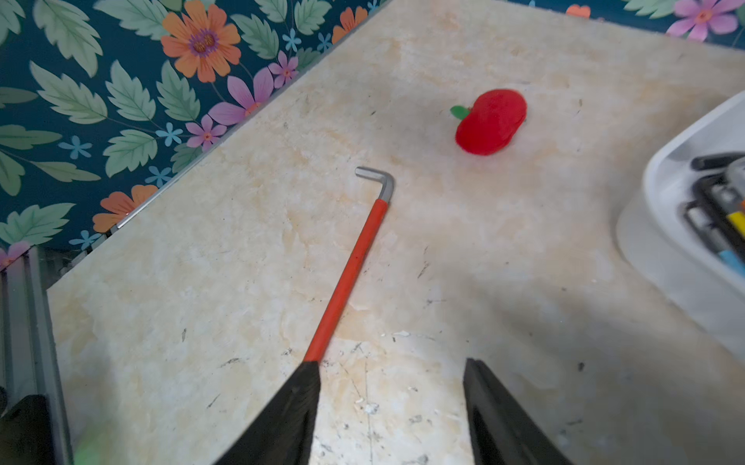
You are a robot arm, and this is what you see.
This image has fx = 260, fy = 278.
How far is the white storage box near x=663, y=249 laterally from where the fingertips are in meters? 0.179 metres right
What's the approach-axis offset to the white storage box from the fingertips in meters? 0.082 metres
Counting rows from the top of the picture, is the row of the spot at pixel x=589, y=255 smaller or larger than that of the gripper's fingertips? smaller
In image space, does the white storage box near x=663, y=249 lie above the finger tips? yes
